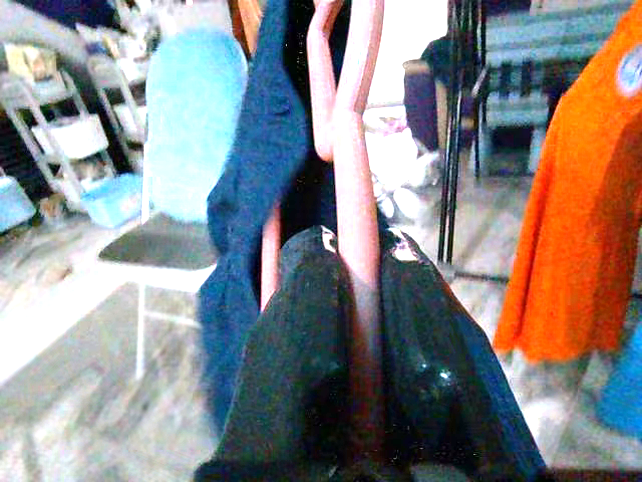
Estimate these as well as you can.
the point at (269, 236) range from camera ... 12.1 cm
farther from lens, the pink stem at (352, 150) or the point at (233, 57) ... the point at (233, 57)
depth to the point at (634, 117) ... 58.2 cm
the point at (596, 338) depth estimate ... 82.3 cm
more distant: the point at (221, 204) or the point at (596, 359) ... the point at (596, 359)
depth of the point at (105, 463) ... 93.3 cm
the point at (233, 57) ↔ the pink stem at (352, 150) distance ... 91.2 cm
